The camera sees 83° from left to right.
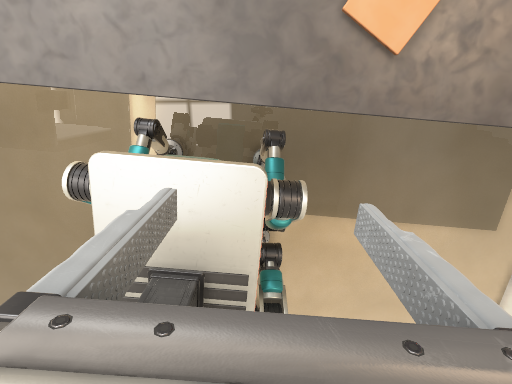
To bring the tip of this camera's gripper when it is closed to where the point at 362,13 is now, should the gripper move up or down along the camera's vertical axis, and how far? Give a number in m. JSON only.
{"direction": "up", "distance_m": 0.234}

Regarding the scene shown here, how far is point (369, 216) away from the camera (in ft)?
0.606

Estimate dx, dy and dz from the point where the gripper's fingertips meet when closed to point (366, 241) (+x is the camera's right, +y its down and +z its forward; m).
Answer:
(0.063, 0.018, -0.022)

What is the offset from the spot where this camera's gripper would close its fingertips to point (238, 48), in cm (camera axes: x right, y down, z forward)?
(-3.1, -20.2, 17.1)

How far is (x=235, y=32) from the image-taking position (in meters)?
0.373

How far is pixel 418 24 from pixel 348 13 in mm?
88

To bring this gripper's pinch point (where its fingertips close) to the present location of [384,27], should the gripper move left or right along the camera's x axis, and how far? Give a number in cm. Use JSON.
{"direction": "right", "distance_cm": 15.2}

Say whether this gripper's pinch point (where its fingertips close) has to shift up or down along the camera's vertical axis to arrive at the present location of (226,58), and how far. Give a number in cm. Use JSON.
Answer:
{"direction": "up", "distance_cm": 19.0}

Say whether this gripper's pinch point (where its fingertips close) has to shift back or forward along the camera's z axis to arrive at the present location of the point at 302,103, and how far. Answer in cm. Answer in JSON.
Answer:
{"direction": "forward", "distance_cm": 19.0}

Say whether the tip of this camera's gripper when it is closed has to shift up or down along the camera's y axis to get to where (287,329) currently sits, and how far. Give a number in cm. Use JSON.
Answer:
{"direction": "down", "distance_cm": 2.0}

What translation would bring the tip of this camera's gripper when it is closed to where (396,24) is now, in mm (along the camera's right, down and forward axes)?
(167, -222, 152)

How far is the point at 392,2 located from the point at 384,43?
45mm

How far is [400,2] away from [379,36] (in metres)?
0.042

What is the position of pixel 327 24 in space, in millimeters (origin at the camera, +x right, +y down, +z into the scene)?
(91, -213, 368)

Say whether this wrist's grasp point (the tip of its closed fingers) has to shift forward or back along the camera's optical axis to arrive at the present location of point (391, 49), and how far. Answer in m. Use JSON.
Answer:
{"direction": "forward", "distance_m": 0.161}

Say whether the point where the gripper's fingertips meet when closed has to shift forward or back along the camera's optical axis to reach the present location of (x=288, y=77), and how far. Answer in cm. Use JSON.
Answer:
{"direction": "forward", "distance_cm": 18.0}

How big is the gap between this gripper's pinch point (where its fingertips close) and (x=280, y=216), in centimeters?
47.0

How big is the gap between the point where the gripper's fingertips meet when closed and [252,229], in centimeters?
40.1

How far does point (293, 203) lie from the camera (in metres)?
0.646

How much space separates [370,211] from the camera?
189 mm
